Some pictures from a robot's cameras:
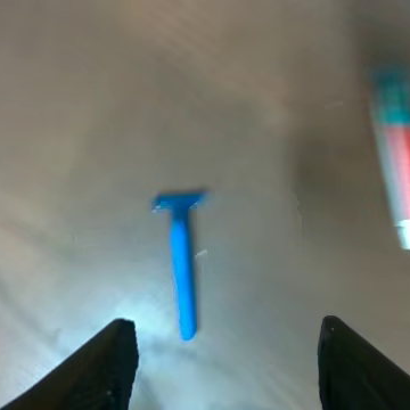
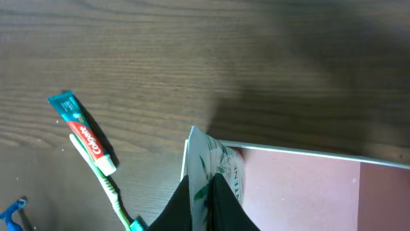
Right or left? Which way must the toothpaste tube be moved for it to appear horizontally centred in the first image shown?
left

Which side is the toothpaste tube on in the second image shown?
left

